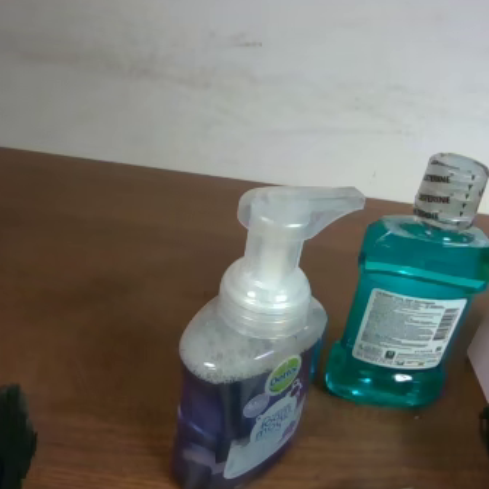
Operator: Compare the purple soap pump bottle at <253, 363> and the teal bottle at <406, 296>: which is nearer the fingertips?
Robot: purple soap pump bottle
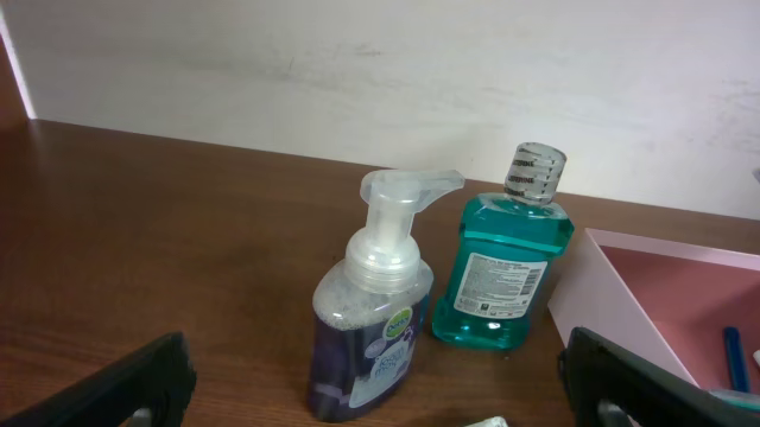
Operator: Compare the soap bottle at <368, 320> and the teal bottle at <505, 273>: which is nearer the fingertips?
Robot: soap bottle
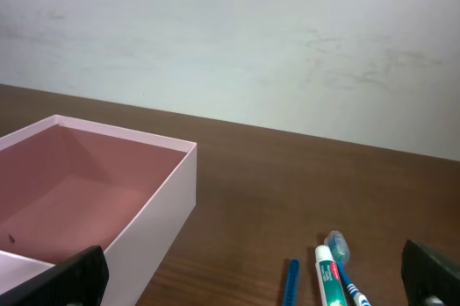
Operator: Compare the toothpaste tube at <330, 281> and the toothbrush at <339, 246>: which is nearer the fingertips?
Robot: toothpaste tube
